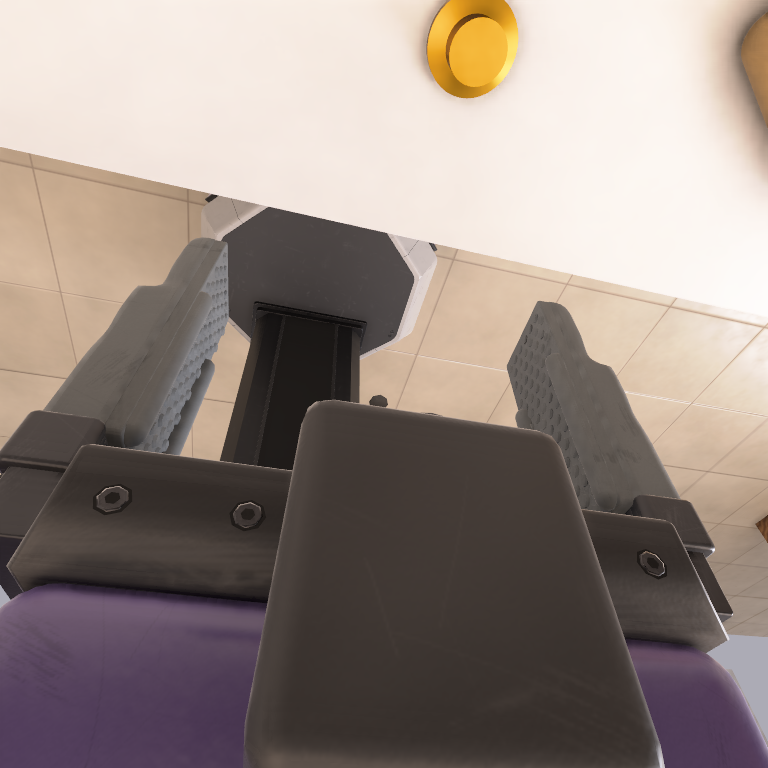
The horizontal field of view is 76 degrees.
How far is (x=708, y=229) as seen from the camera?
0.256 metres

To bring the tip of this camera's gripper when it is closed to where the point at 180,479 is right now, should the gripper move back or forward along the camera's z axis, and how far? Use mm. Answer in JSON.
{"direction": "back", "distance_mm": 87}

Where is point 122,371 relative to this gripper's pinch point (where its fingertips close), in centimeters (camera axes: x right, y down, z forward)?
(-4.9, 2.1, -6.2)

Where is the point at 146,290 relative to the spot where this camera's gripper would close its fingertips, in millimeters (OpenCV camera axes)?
(-55, 2, -41)

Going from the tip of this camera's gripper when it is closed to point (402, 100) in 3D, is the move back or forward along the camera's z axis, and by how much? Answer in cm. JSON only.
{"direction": "forward", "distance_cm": 5.4}

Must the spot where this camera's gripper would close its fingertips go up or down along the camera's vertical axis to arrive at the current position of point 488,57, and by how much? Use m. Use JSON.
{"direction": "up", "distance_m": 0.100}

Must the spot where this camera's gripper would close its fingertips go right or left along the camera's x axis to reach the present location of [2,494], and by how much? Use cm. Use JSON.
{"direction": "left", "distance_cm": 5.6}

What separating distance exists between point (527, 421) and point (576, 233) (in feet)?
0.505

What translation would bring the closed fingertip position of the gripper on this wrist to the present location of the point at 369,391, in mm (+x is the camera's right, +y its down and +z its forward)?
(-46, 48, 1434)

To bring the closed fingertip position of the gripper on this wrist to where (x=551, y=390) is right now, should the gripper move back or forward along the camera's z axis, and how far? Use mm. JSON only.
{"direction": "back", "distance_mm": 22}

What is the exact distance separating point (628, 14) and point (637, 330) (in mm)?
1426

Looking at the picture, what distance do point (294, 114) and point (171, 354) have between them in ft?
0.510

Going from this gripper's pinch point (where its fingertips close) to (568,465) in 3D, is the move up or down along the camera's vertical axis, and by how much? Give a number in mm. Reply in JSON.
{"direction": "down", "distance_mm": 44}

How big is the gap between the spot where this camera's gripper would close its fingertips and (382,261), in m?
0.868

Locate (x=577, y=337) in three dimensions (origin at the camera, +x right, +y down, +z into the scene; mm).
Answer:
(55, -13, 140)

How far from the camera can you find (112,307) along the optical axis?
1.339 m

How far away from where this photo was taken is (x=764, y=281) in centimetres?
27.9

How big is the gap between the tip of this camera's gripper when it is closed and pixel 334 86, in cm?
11.4

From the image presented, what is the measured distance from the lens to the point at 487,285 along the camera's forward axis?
1333 mm

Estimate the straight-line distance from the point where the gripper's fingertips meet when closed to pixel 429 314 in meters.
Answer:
1.254
